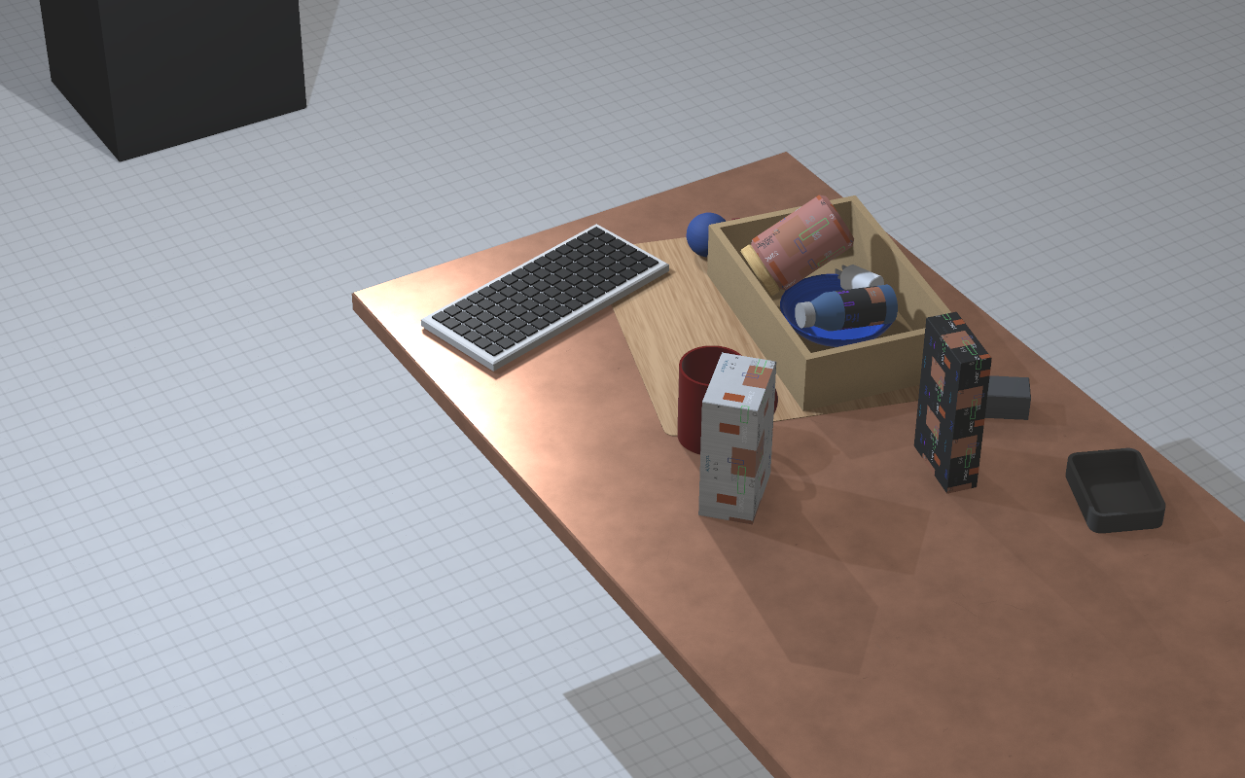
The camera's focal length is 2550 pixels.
what is distance between the box at pixel 736,438 and the bottle at pixel 849,308
Answer in feet. Leave out the unit.
1.1
Can you estimate how far point 1134,470 is from the jar at pixel 798,245? Answer in feet. Leave out the unit.
1.6
5.2 ft — is the box at pixel 736,438 closer than that to the camera?
no
For this image, determine the depth of point 1134,470. Answer in feet. Leave out the unit.
9.5
Tell me the distance between point 859,290 and point 572,281. Answer in feet. Leave out the unit.
1.2
What's the z-distance of the bottle at pixel 849,308 from the camera? Answer in feet. Leave out the unit.
9.9
What's the distance to point 859,290 from the camera position? Answer in feet. Leave out the unit.
10.0
How far into the scene is the jar at pixel 798,245, counting from the camera? Answer in feet. Leave out the unit.
10.1
